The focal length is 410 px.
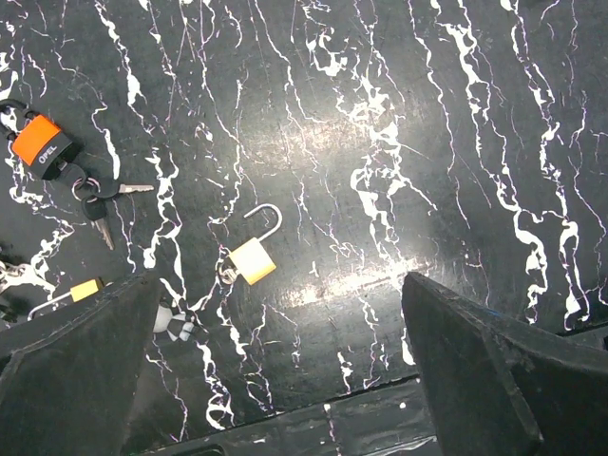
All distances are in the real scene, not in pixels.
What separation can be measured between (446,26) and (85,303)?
0.42 m

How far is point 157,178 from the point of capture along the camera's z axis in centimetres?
38.7

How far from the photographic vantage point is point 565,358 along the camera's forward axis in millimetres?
73

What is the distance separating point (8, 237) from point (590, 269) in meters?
0.58

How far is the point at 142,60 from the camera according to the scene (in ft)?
1.25

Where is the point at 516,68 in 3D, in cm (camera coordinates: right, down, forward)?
(20.9, -15.7, 41.2)

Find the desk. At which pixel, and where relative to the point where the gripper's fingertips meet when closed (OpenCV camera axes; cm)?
[460, 142], offset (16.3, -10.3, 26.2)

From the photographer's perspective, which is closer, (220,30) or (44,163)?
(44,163)

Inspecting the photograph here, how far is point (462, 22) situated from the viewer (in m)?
0.41

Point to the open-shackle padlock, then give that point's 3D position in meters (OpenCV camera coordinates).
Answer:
(254, 259), at (-0.047, 0.030, 0.386)

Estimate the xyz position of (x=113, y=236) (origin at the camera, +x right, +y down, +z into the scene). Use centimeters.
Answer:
(-18.3, 0.8, 38.6)

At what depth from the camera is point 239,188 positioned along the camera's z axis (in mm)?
394

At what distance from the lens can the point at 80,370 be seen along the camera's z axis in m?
0.09

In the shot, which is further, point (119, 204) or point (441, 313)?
point (119, 204)

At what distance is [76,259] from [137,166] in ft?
0.35

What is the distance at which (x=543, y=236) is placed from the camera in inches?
16.68

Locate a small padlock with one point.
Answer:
(84, 290)

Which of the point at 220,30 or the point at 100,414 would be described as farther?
the point at 220,30

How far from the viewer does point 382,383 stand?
416 mm

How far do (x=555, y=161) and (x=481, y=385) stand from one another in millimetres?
404
